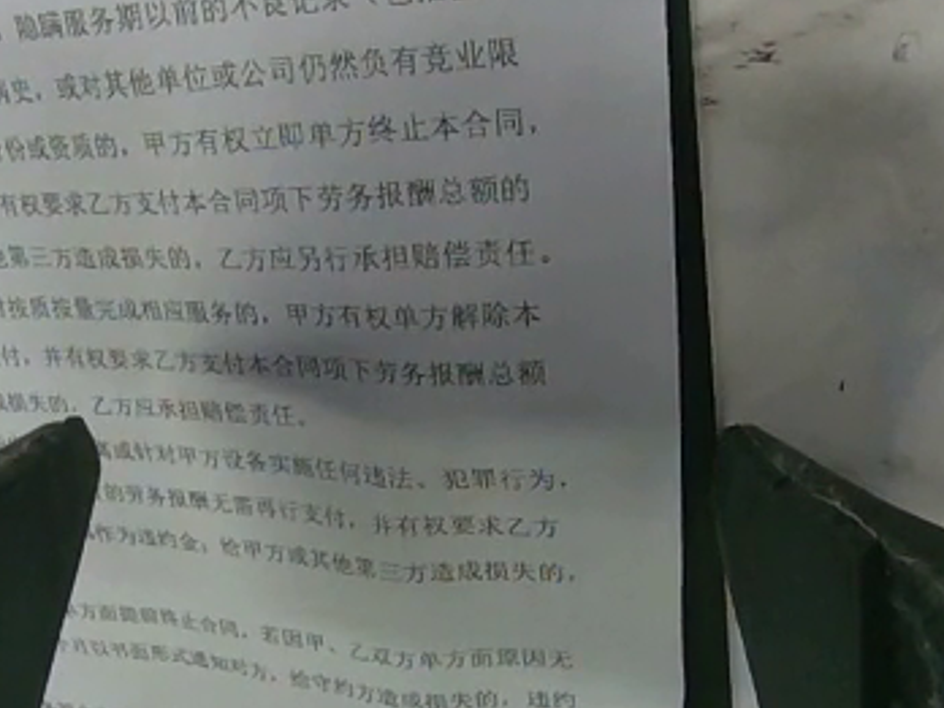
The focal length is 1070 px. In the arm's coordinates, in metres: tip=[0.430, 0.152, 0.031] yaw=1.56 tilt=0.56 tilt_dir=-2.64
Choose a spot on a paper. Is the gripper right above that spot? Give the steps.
Paper: at (164, 61)
Going straight down, the gripper lands at: (427, 407)
Error right in the image: about -0.038 m
Error up in the image: about 0.051 m
Image right, in the arm's axes = (cos(yaw), sin(yaw)) = (cos(1.56), sin(1.56)) = (0.011, 1.000)
Image up, in the arm's axes = (-sin(yaw), cos(yaw)) = (-1.000, 0.011)
Move = error right * image right + error up * image up = -0.038 * (0.011, 1.000) + 0.051 * (-1.000, 0.011) = (-0.051, -0.037) m
Target = tip + move = (0.430, 0.152) + (-0.051, -0.037) = (0.379, 0.115) m
Length of the move = sqrt((-0.051)^2 + (-0.037)^2) = 0.063 m
Lined up (within 0.02 m)? 0.063 >= 0.02, so no
